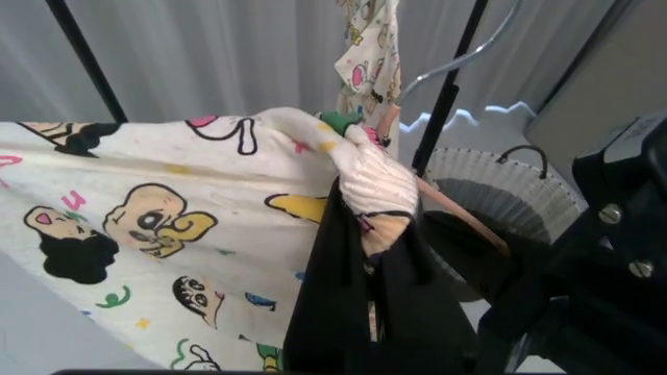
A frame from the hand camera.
- Has point <113, 356> got more than 720 millimeters of space between it and the camera?
= yes
- what is distance between point <508, 167> and point <113, 356>
Answer in millimeters. Digits only.
= 1427
- Say which is more distant from the camera: point <139, 35> or point <562, 94>.
= point <562, 94>
- camera to point <167, 69> distance pls
Answer in millimeters. Digits only.
= 1195
- is point <508, 167> further away than 500 millimeters from cam
= yes
- What's the range from the camera to point <265, 38>? Answer in millimeters. Digits only.
= 1214
